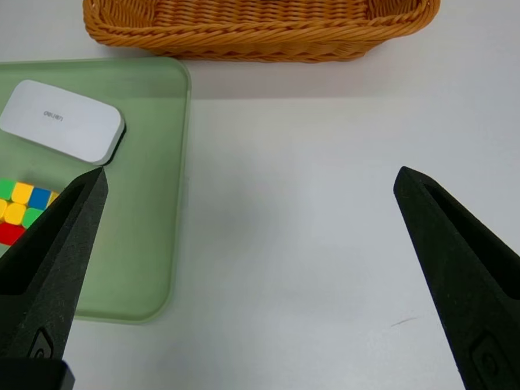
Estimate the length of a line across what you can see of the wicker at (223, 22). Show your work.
Actual size ≈ 28.3 cm
Edges: (85, 22), (429, 22)
Size in the image = 429 − 85 = 344 px
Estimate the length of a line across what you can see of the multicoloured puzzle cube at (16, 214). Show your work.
Actual size ≈ 5.5 cm
Edges: (4, 244), (29, 184)
Size in the image = √((29 − 4)² + (244 − 184)²) = 65 px
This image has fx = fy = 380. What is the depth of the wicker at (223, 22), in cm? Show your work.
Depth = focal length × actual size ÷ size in the image = 380 × 28.3 ÷ 344 = 31.3 cm
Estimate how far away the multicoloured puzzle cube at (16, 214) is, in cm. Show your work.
Depth = focal length × actual size ÷ size in the image = 380 × 5.5 ÷ 65 = 32.2 cm
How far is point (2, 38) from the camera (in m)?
0.455
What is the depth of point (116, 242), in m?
0.364
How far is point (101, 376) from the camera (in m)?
0.336
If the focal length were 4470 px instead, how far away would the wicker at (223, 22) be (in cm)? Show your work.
Depth = focal length × actual size ÷ size in the image = 4470 × 28.3 ÷ 344 = 367.7 cm
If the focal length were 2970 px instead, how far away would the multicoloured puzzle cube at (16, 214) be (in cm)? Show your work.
Depth = focal length × actual size ÷ size in the image = 2970 × 5.5 ÷ 65 = 251.3 cm
